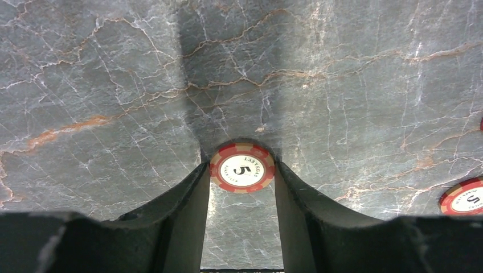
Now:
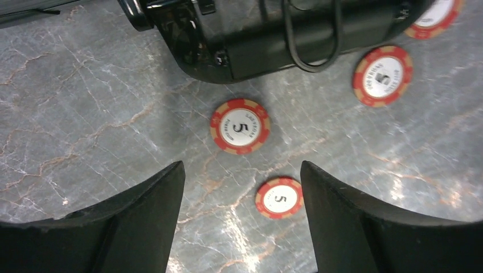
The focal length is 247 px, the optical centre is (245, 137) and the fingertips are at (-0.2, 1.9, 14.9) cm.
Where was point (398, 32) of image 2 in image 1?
out of view
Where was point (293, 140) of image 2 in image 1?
out of view
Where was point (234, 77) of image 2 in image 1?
out of view
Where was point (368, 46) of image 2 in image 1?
out of view
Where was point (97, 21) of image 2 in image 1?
out of view
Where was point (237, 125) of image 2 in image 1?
out of view
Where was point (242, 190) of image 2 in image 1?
[446, 178]
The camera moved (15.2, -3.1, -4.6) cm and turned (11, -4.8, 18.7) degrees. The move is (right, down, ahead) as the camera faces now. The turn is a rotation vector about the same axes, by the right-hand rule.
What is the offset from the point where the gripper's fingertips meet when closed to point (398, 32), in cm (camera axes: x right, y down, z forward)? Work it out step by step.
Same point in image 1: out of view, so can't triangulate
Depth: about 13.5 cm
Right of the camera: about 8.5 cm
Down from the camera: about -5.8 cm
From the fingertips = (right, down, depth) - fingertips = (8.5, -5.8, 13.5) - (-0.2, 1.9, 14.9) = (8.7, -7.7, -1.4) cm
Would closing now pinch that exact spot? no
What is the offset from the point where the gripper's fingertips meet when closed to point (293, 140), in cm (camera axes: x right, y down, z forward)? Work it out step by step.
Same point in image 1: out of view, so can't triangulate
Depth: about 17.6 cm
Right of the camera = (x - centre x) * depth / focal length = (293 - 245) * 17.6 / 247 = 3.4 cm
Down from the camera = (y - centre y) * depth / focal length = (140 - 137) * 17.6 / 247 = 0.2 cm
From the fingertips = (right, down, depth) - fingertips = (3.4, 0.2, 17.6) - (-0.2, 1.9, 14.9) = (3.6, -1.7, 2.7) cm
Would closing now pinch that exact spot? no
